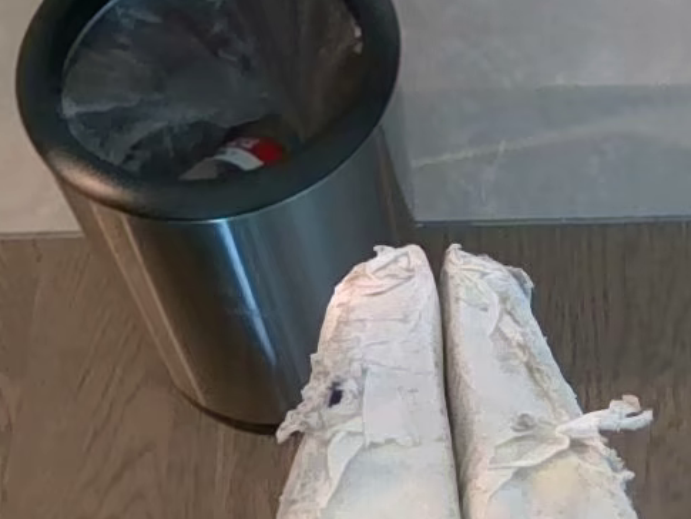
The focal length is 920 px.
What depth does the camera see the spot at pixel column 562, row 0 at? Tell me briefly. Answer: It's about 96.4 centimetres away.
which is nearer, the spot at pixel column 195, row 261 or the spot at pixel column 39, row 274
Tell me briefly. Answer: The spot at pixel column 195, row 261 is nearer.
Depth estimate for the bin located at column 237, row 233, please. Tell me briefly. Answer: I'd estimate 48.3 centimetres.
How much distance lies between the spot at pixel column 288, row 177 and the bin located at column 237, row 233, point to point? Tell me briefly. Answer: Around 4.0 centimetres, point to point.
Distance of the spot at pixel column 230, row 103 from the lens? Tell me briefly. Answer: Roughly 62.0 centimetres.
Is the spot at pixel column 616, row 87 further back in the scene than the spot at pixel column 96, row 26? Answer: Yes.
